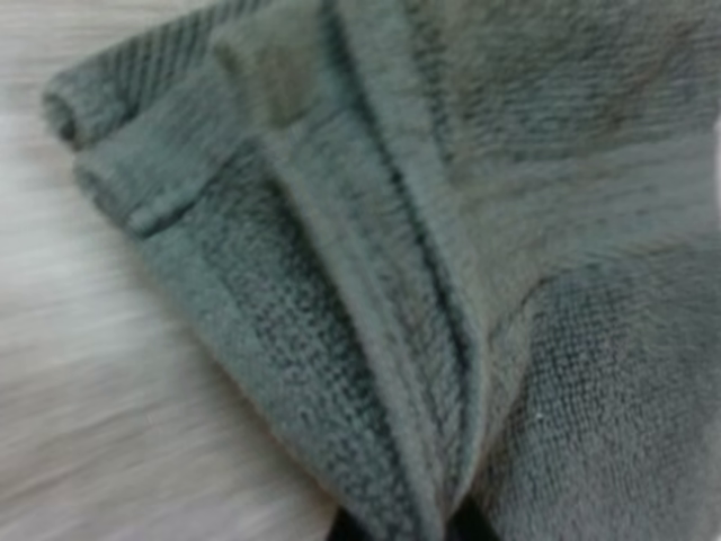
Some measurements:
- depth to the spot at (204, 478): 12 cm
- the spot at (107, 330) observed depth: 11 cm
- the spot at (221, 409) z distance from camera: 13 cm
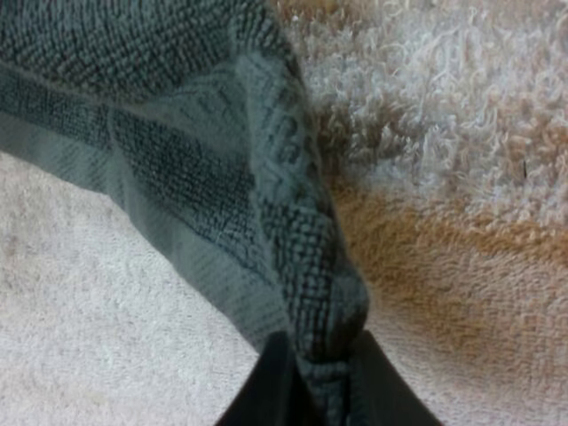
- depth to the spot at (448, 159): 18 cm
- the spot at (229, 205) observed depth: 18 cm
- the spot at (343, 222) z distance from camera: 19 cm
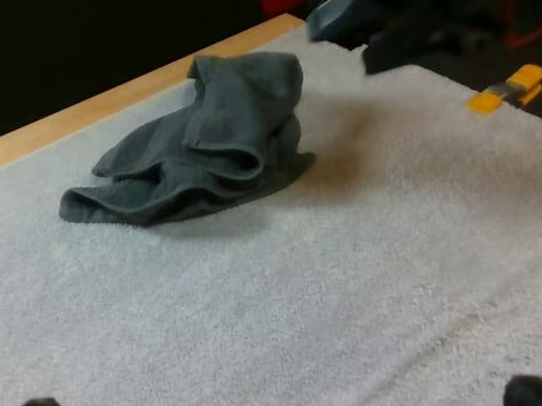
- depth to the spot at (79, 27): 95 cm
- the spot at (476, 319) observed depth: 46 cm
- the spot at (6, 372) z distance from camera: 42 cm
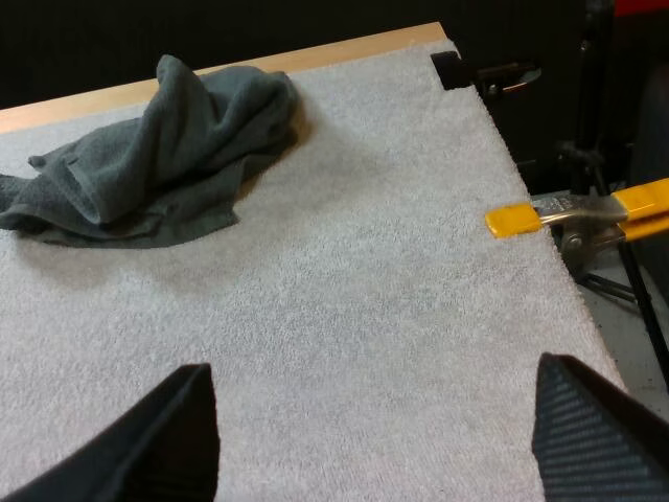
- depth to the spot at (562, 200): 46 cm
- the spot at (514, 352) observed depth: 37 cm
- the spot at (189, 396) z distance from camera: 10 cm
